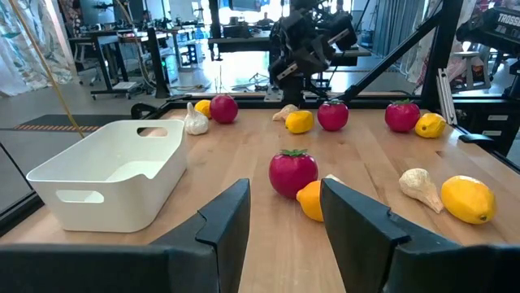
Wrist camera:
From the camera's view, which side of the red fruit seen at (x=293, y=167) should I push, right or left, to slide it away from the yellow lemon seen at (x=466, y=195)?
right
Which direction, left or right, should a viewer glance to move from the whitish garlic bulb seen at (x=418, y=186) over to the red fruit seen at (x=293, y=167) in this picture?
left
Compared with the spot now at the image centre, does the white basket seen at (x=103, y=185) slip out of the picture later or earlier when the camera turns left?
later
